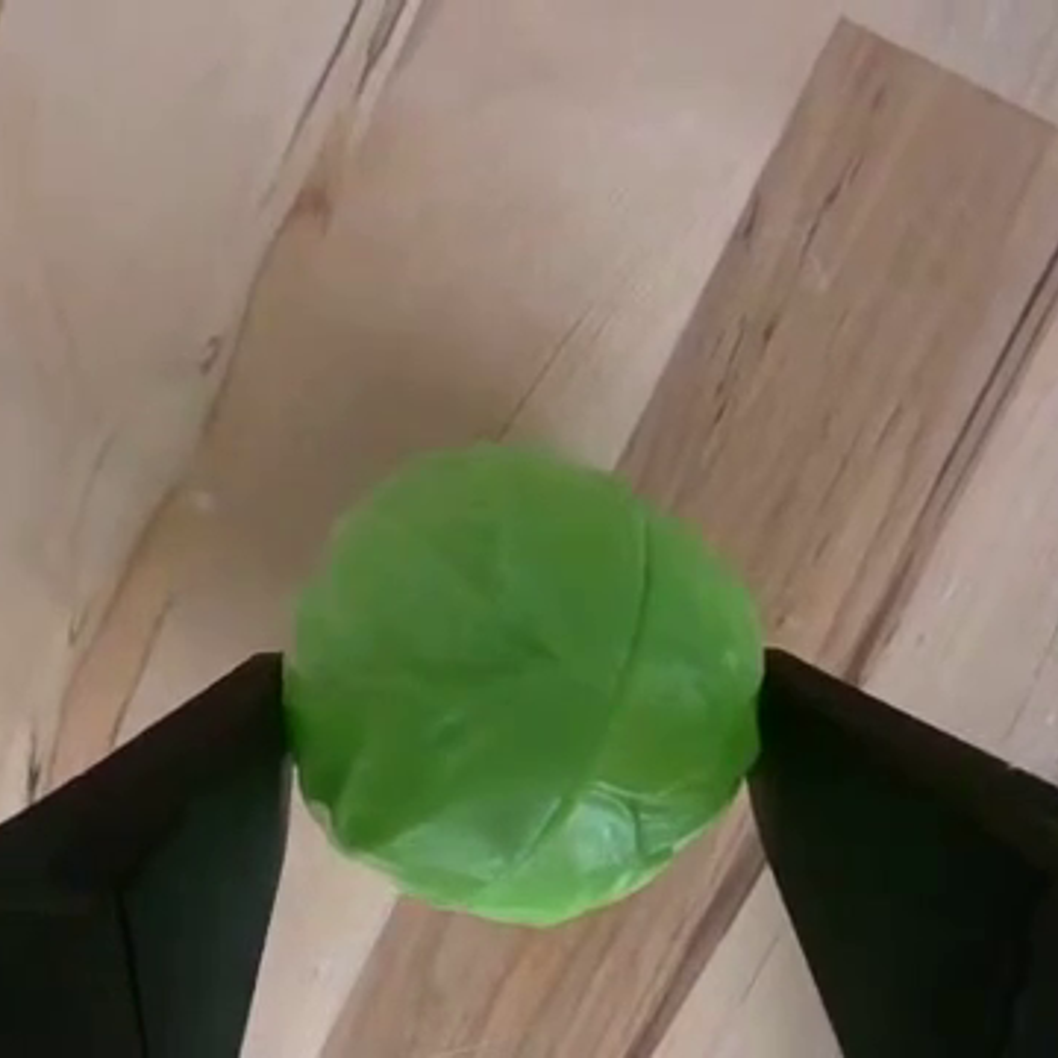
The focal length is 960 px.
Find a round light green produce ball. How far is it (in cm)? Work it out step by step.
Position in the image: (521, 674)
Endpoints: (312, 585), (732, 796)
Size in pixels = √((732 - 312)² + (796 - 585)²) = 470 px
Real size ≈ 4.6 cm
Distance = focal length · real size / size in pixels = 960 · 4.6 / 470 = 9.4 cm
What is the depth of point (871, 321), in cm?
11.5
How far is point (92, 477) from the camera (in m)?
0.12
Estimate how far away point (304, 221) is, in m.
0.11
